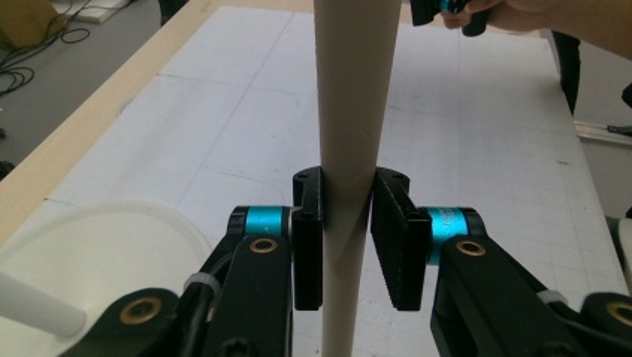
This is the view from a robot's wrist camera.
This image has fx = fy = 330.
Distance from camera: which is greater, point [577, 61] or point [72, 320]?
Point [577, 61]
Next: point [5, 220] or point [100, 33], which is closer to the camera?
Point [5, 220]
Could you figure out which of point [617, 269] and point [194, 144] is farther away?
Point [194, 144]
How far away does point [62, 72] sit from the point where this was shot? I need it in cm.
Approximately 152.3 cm
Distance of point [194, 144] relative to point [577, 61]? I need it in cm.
Approximately 44.4 cm
